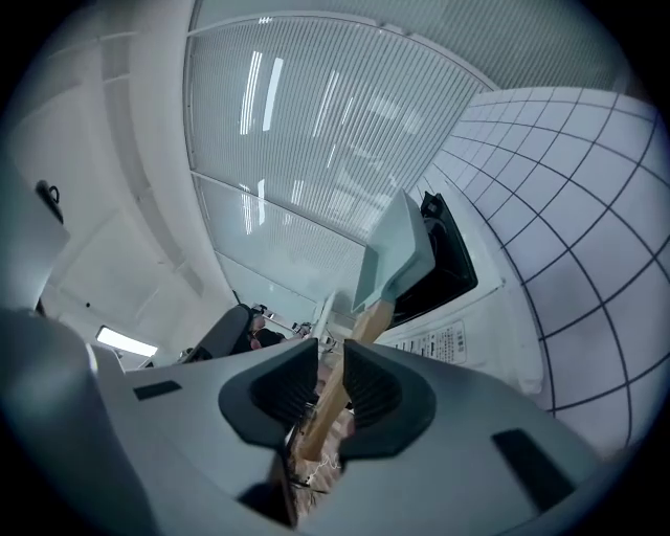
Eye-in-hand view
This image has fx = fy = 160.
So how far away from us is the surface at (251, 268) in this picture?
Approx. 68.2 inches
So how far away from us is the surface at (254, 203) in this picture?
Approx. 41.0 inches
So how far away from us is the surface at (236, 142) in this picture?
Approx. 28.5 inches
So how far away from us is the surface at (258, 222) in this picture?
Approx. 46.0 inches
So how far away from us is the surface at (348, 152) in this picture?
Approx. 25.5 inches
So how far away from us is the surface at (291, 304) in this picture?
Approx. 82.3 inches
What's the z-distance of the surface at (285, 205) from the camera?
Approx. 39.2 inches
